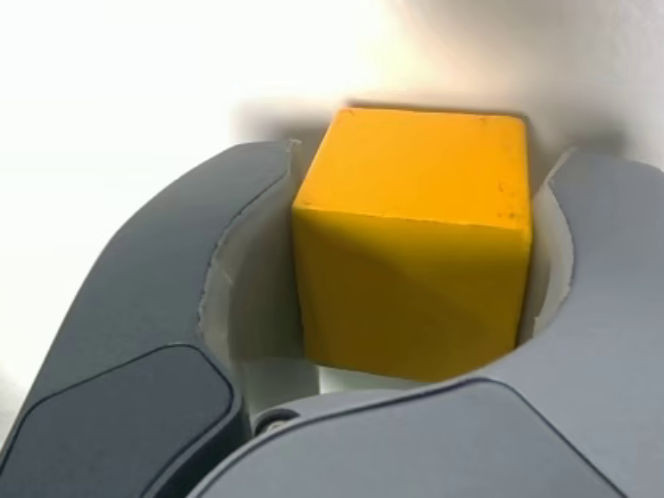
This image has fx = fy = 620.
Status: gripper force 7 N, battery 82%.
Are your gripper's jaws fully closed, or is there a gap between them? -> There is a gap between them, so they are not fully closed.
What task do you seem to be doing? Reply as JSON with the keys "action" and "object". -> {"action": "grasping", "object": "yellow-orange block"}
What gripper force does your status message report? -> 7 N
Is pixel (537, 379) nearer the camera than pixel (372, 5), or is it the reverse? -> pixel (537, 379)
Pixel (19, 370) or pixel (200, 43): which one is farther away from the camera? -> pixel (19, 370)
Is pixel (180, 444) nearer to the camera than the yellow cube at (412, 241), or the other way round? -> pixel (180, 444)
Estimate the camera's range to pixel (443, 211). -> approximately 0.103 metres
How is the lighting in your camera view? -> It is bright, with the pale background washed out on the left side.
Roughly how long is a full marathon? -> About 42.2 kilometres
